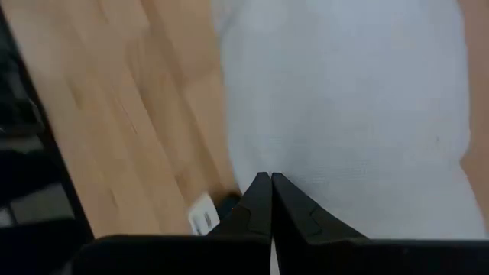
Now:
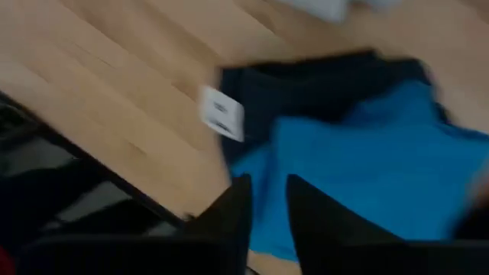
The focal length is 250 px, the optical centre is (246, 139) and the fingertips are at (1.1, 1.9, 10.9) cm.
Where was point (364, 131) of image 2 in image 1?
out of view
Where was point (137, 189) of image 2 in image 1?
[83, 213]
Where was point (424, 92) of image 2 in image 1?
out of view
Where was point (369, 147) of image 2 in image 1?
out of view
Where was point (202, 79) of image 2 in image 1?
[200, 189]
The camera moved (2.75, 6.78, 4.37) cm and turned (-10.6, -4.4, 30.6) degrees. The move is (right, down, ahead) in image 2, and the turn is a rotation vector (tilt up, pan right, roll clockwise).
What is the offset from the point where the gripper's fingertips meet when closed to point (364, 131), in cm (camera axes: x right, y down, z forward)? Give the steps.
Match in image 1: out of view, so can't triangulate
Depth by eye ≈ 16.2 cm
Right of the camera = (x − centre x) × depth / focal length = (364 − 246) × 16.2 / 250 = 7.6 cm
Down from the camera = (y − centre y) × depth / focal length = (131 − 139) × 16.2 / 250 = -0.5 cm
From the fingertips = (right, down, depth) − fingertips = (7.6, -0.5, 16.2) − (1.1, 1.9, 10.9) = (6.5, -2.4, 5.3) cm
Between the fingers? no
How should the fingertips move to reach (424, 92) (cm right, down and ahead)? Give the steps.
Match in image 1: out of view, so can't triangulate
Depth by eye ≈ 15.9 cm
Right of the camera ≈ 11.5 cm
Down from the camera ≈ -3.0 cm
From the fingertips = (right, down, depth) − fingertips = (11.5, -3.0, 15.9) − (1.1, 1.9, 10.9) = (10.4, -4.9, 5.0) cm
Between the fingers? no
